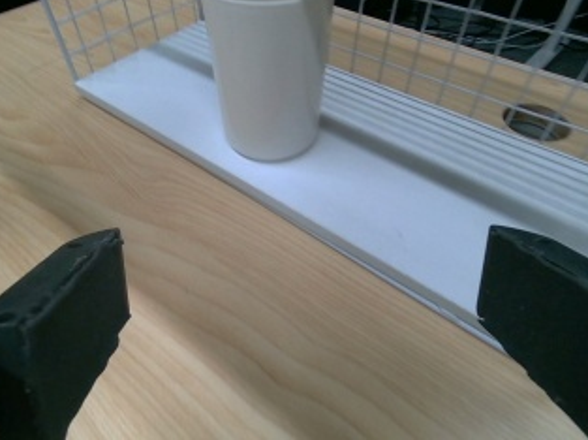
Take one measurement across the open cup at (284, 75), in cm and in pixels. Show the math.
Actual size: about 6.2 cm
Edge pixels: (215, 75), (324, 75)
Size in pixels = 324 - 215 = 109 px
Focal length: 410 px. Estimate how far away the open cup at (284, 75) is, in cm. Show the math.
Distance = focal length * actual size / size in pixels = 410 * 6.2 / 109 = 23.3 cm
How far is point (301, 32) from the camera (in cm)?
20.4
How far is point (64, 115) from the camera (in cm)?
33.8
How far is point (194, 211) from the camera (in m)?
0.264
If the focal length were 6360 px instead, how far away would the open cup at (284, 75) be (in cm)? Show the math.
Distance = focal length * actual size / size in pixels = 6360 * 6.2 / 109 = 361.8 cm
